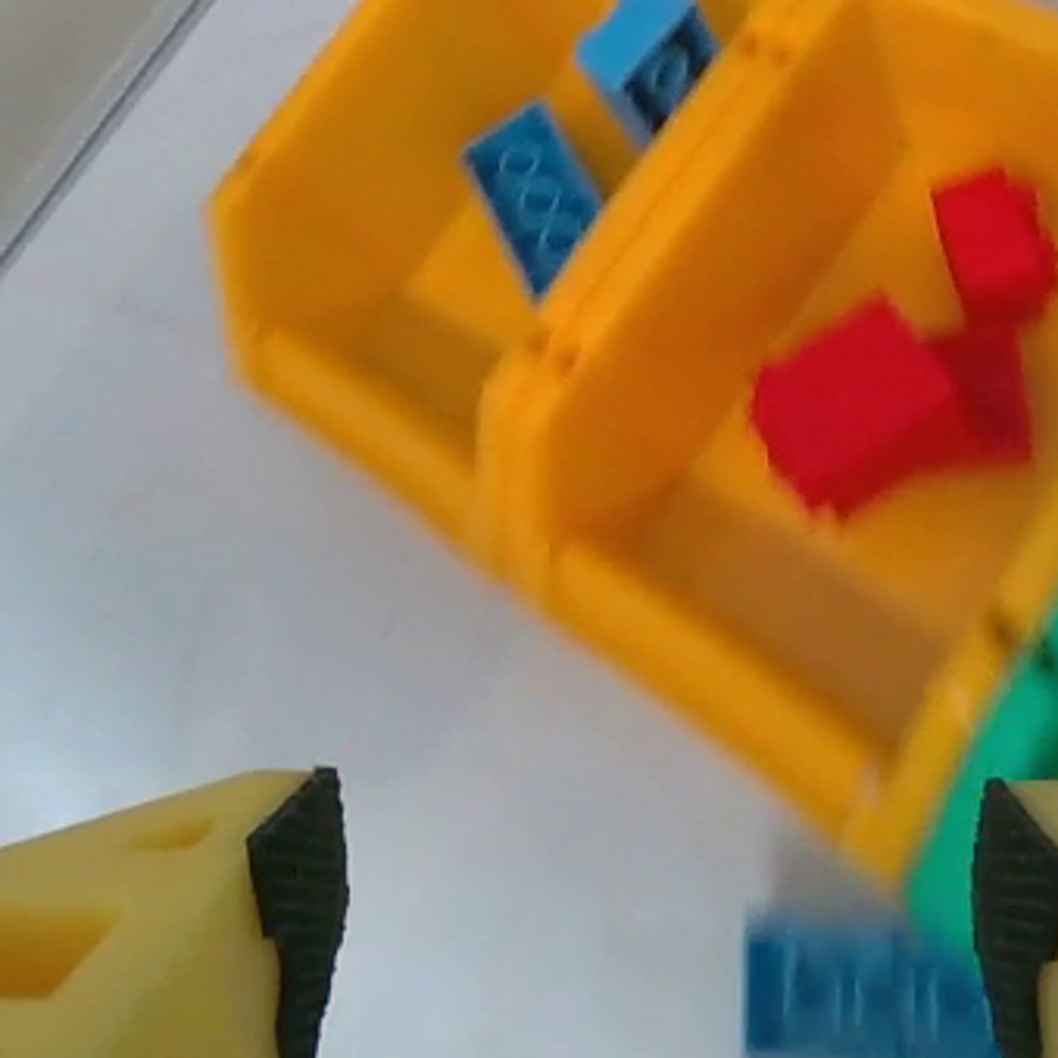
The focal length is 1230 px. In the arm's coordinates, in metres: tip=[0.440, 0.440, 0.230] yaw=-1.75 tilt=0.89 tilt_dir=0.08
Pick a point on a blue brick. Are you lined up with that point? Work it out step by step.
Blue brick: pixel (541, 198)
Where the gripper would land if it went straight down: (923, 869)
Gap right in the image: about -0.100 m
Gap up in the image: about 0.189 m
Image right, in the arm's axes = (cos(yaw), sin(yaw)) = (cos(-1.75), sin(-1.75)) = (-0.178, -0.984)
Image up, in the arm's axes = (-sin(yaw), cos(yaw)) = (0.984, -0.178)
Move = gap right * image right + gap up * image up = -0.100 * (-0.178, -0.984) + 0.189 * (0.984, -0.178) = (0.204, 0.065) m
Goal = tip + move = (0.440, 0.440) + (0.204, 0.065) = (0.644, 0.505) m
Length of the move = sqrt(0.204^2 + 0.065^2) = 0.214 m
Lined up (within 0.02 m)? 0.214 >= 0.02, so no
